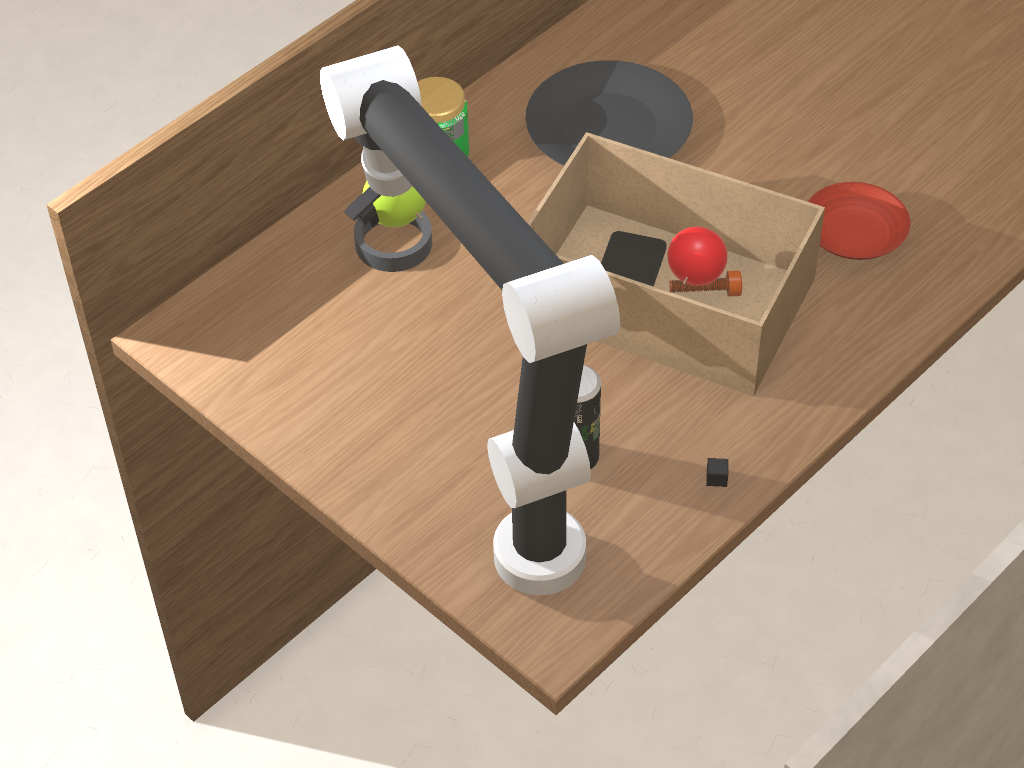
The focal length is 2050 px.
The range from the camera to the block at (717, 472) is 2.23 m.
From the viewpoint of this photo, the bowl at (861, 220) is 2.50 m away.
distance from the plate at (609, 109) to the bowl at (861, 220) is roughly 0.36 m
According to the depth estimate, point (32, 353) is 3.58 m from the camera.
